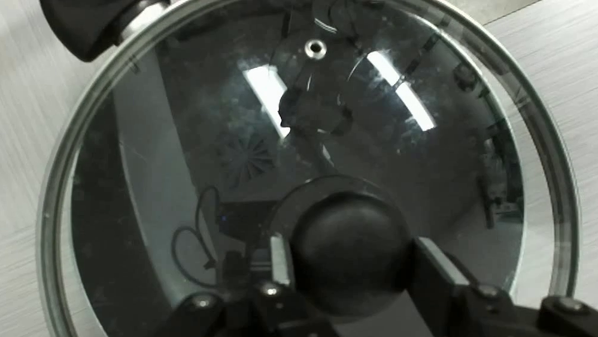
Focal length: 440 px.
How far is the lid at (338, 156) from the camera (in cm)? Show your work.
Actual span: about 25.0 cm
Opposite edges: (40, 220), (547, 112)
Apparent span = sqrt((547 - 40)^2 + (220 - 112)^2) = 518 px
Depth = focal length * actual span / apparent span = 440 * 25.0 / 518 = 21.2 cm
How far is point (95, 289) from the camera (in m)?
0.21
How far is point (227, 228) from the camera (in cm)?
21.0
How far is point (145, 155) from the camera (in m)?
0.21
